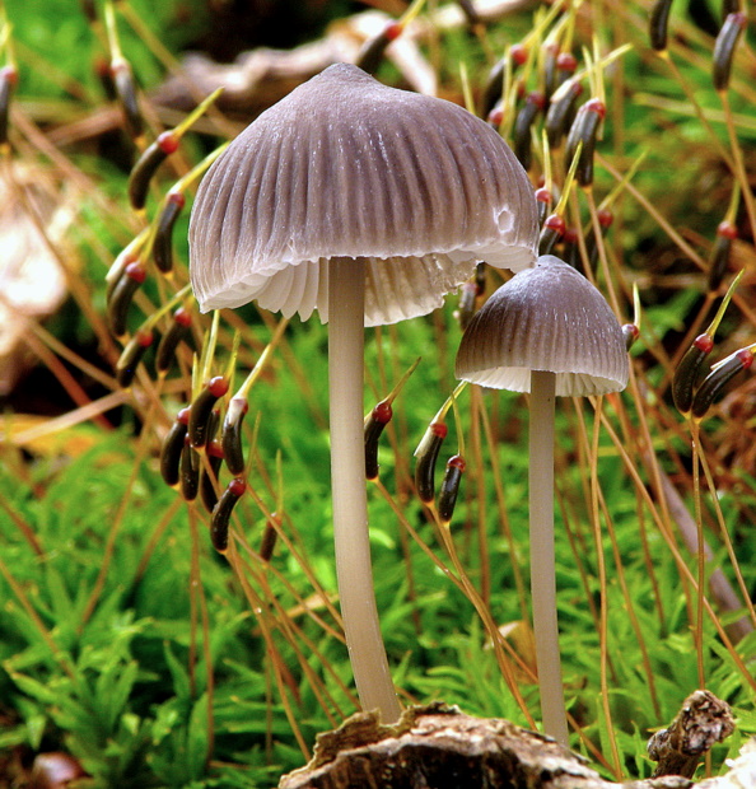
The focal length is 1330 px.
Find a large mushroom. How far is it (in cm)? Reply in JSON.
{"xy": [358, 257], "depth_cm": 7.1}
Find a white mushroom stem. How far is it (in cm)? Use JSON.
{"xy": [355, 486], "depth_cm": 7.2}
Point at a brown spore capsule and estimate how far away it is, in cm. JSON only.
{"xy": [587, 138], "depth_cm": 8.1}
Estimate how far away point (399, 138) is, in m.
0.07
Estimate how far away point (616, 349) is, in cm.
7.2
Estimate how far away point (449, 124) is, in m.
0.07
